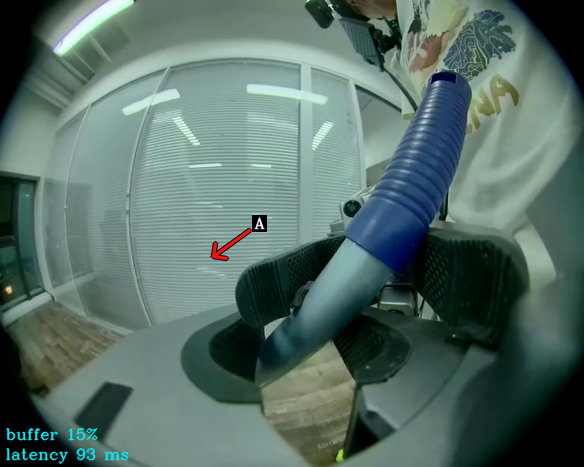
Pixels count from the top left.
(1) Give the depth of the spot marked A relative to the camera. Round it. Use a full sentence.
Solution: The image puts the spot marked A at a depth of 80 centimeters.
